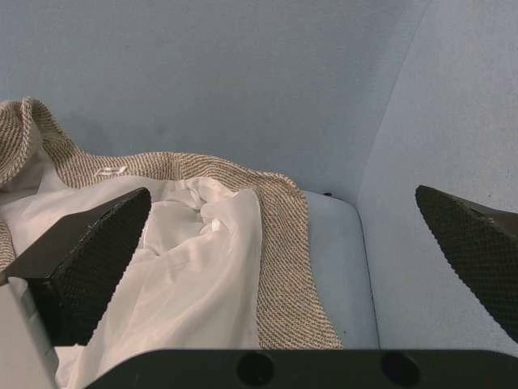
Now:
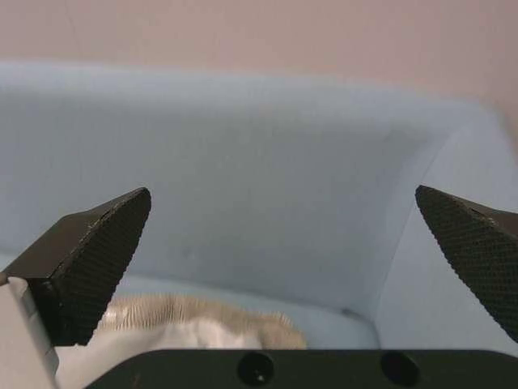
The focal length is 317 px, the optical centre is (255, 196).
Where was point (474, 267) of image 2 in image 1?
on the gripper
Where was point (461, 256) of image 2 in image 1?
on the gripper
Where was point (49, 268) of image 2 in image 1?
on the gripper
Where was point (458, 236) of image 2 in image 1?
on the gripper
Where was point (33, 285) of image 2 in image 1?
on the gripper
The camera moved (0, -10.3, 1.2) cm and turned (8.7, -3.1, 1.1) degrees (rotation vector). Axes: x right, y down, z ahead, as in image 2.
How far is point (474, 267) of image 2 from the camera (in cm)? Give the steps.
Same point in image 1: it moves with the camera, so can't triangulate
Estimated depth ~ 8.6 cm
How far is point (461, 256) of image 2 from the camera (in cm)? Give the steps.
Same point in image 1: it moves with the camera, so can't triangulate
Estimated depth ~ 9.1 cm
